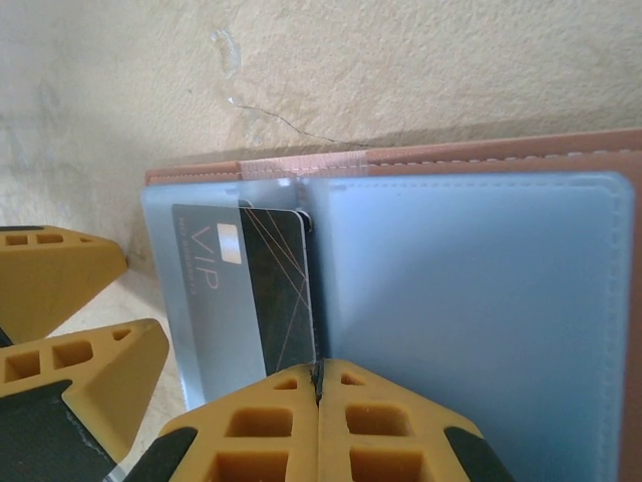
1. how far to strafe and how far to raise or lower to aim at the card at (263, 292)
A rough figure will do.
16 mm to the left, 11 mm up
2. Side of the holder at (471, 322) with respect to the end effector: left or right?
right
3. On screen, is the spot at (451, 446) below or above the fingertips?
below
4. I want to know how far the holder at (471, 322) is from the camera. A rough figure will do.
~74 mm
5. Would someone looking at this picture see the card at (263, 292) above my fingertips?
yes
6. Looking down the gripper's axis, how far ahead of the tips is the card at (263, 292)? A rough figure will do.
~21 mm
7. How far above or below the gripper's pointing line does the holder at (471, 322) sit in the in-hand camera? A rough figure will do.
25 mm up
